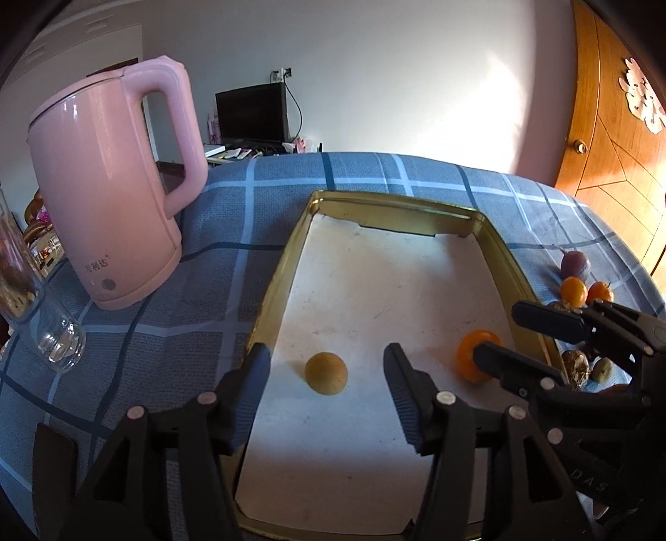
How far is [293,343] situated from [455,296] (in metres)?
0.149

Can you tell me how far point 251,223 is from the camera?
0.942 feet

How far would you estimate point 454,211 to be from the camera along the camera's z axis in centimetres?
24.9

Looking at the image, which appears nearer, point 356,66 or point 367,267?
point 367,267

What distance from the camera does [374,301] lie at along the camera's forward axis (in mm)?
208

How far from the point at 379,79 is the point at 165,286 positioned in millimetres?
1440

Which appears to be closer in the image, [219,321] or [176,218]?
[219,321]

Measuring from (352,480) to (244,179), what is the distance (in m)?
0.337

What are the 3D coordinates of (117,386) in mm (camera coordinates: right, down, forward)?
(-167, 82, 141)

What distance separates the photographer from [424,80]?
89.5 cm

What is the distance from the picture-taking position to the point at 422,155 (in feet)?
3.890

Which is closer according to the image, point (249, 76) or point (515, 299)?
point (515, 299)

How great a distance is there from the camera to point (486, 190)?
0.319 metres

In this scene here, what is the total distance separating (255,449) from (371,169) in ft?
1.103

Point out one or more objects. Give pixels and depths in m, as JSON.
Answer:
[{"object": "gold tray", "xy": [271, 291], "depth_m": 0.159}, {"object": "brown fruit", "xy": [326, 373], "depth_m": 0.137}]

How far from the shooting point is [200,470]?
4.5cm

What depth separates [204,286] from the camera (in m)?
0.221

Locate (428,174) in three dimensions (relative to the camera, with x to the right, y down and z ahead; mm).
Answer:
(148, -159, 322)
